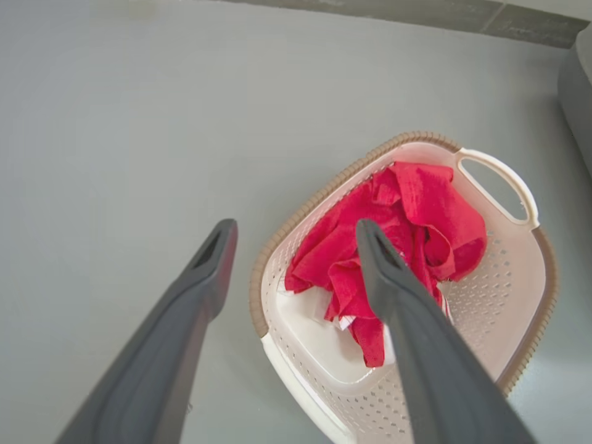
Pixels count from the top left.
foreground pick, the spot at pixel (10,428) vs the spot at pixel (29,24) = The spot at pixel (10,428)
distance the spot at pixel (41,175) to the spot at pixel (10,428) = 11.1 inches
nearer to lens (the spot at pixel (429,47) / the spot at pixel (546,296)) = The spot at pixel (546,296)
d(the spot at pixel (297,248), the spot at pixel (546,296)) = 9.8 inches
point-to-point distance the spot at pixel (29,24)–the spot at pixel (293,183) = 18.2 inches
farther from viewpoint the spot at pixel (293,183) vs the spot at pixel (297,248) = The spot at pixel (293,183)
